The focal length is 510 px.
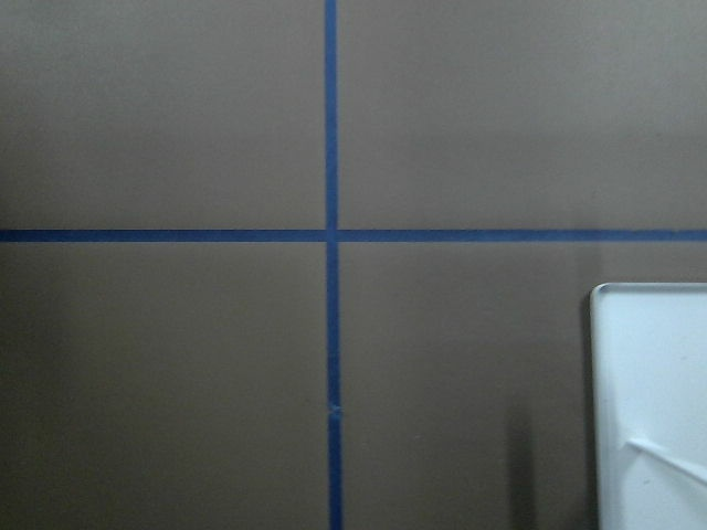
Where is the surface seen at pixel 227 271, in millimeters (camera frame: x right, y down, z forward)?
(-99, 2, 399)

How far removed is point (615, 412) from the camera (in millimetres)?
390

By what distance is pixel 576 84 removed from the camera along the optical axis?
40.9 cm

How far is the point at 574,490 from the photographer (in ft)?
1.268

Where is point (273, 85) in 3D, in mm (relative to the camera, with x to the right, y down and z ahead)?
(-64, -146, 410)

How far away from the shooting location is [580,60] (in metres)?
0.411

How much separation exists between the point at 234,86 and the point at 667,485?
45.4cm

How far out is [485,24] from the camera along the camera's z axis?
0.413 m

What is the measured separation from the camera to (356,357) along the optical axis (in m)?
0.394

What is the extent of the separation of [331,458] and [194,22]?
361mm

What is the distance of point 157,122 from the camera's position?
0.408m

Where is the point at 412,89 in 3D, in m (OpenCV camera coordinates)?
(0.047, -0.142, 0.409)

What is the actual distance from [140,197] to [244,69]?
0.131 metres

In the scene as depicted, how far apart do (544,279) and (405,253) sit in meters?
0.109

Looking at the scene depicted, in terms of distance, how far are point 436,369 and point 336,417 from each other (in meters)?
0.085

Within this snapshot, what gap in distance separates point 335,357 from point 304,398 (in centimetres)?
3.9

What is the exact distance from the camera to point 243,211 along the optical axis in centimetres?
40.3

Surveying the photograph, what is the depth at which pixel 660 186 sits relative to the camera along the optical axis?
40.3cm
